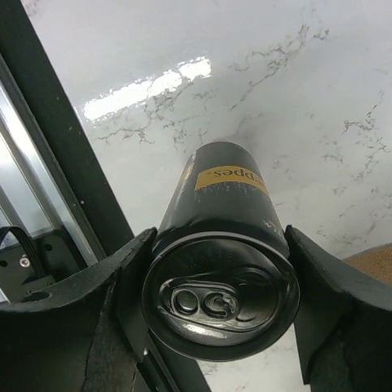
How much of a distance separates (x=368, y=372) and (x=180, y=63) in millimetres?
221

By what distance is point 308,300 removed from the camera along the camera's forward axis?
0.109m

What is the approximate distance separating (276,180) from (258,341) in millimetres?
168

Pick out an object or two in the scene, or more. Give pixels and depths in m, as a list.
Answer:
- can [225, 204]: 0.121 m

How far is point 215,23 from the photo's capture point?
0.225 m

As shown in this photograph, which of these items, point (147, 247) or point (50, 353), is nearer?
point (50, 353)

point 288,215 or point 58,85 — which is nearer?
point 58,85

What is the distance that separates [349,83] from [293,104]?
4.5 centimetres

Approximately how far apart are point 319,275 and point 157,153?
0.598 ft

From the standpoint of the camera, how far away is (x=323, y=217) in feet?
0.880

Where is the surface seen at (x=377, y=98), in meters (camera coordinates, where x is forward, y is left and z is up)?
(0.237, -0.142, 0.076)

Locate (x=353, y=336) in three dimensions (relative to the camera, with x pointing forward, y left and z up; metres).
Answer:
(0.070, -0.036, -0.032)

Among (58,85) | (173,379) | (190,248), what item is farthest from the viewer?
(173,379)

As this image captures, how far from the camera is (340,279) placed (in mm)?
84

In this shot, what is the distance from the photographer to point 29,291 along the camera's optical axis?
277mm

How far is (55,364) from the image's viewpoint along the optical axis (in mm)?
65

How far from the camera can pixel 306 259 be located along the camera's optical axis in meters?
0.109

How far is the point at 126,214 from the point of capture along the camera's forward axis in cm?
27.0
